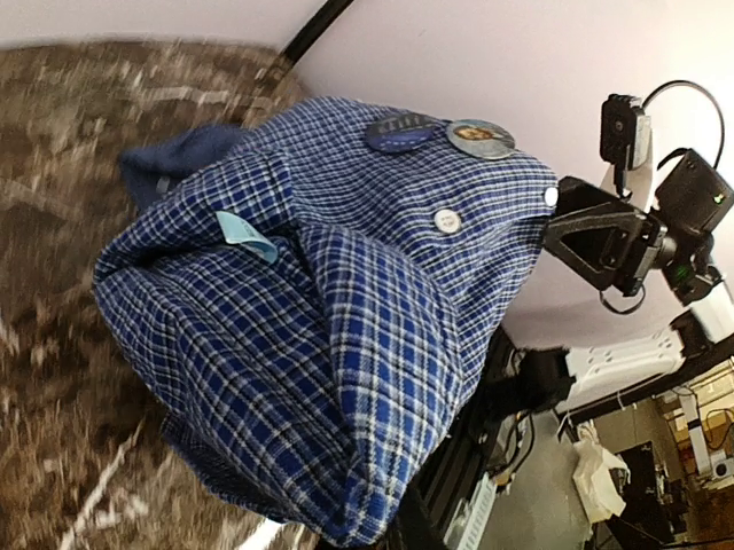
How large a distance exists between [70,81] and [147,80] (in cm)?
10.9

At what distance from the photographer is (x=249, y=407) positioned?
3.93 inches

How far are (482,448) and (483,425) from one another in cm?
4.0

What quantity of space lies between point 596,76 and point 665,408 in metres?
5.579

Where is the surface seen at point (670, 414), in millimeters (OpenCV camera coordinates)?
(4159, 1890, 3898)

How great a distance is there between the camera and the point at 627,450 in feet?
9.251

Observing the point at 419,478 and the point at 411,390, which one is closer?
the point at 411,390

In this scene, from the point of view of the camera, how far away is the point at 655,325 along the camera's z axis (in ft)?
2.003

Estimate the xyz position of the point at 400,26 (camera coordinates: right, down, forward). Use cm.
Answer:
(7.7, -47.0, 64.8)

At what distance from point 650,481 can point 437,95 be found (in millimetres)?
3620

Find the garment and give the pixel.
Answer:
(321, 321)

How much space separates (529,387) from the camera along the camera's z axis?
0.517 metres

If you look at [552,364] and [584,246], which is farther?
[552,364]

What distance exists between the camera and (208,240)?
0.505 feet

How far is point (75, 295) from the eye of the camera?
26.3cm

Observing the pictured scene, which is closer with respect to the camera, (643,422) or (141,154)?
(141,154)

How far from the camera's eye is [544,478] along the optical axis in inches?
24.45

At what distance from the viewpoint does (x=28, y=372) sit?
0.210 meters
